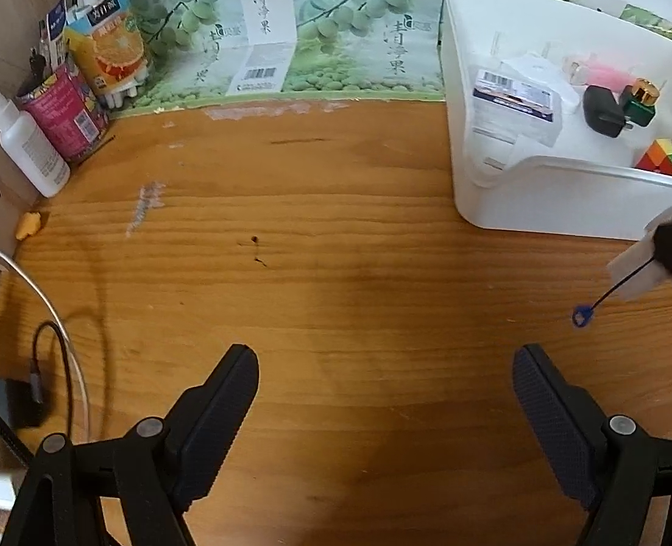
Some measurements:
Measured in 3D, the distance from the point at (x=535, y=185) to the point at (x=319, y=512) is 0.222m.
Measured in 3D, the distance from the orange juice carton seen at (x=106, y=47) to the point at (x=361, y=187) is 0.300m.
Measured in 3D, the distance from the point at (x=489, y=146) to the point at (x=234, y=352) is 0.254m.
